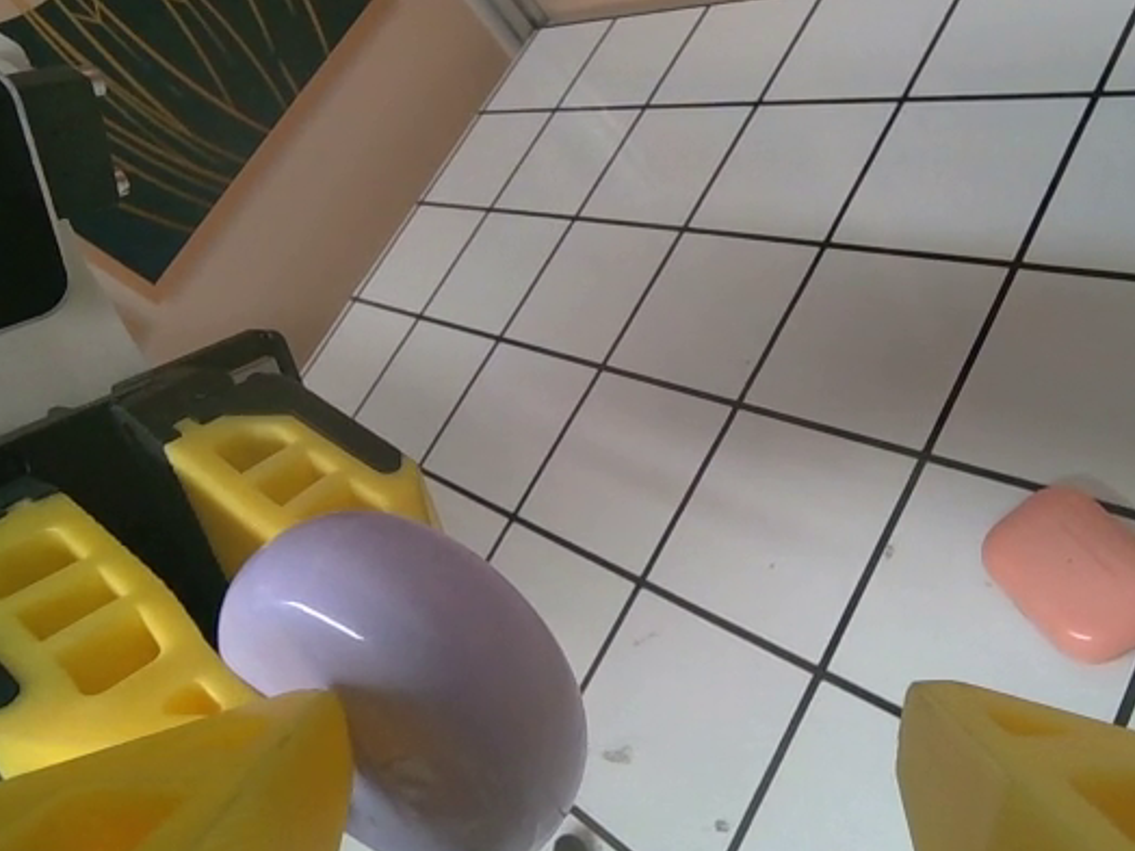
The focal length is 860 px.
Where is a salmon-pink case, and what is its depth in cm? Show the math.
Location: (1081, 570)
Edge pixels: (1034, 622), (1127, 529)
Size in the image = sqrt((1127 - 1034)**2 + (622 - 529)**2) = 132 px
Physical size ~ 4.4 cm
Distance from the camera = focal length * physical size / size in the image = 860 * 4.4 / 132 = 28.7 cm
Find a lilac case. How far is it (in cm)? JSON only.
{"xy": [401, 689], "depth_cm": 8.6}
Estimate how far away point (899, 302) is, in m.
0.406
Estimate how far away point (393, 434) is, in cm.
58.2
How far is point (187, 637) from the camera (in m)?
0.107
